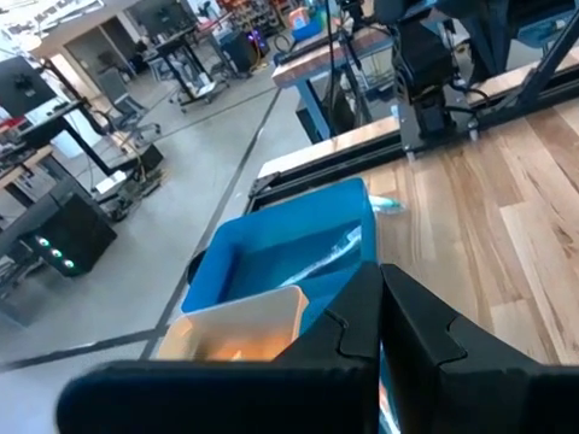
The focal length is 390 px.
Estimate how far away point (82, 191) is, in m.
3.277
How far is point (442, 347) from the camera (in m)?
0.062
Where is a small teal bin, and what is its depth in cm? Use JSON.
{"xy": [268, 242], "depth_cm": 64.3}
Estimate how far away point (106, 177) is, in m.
4.202
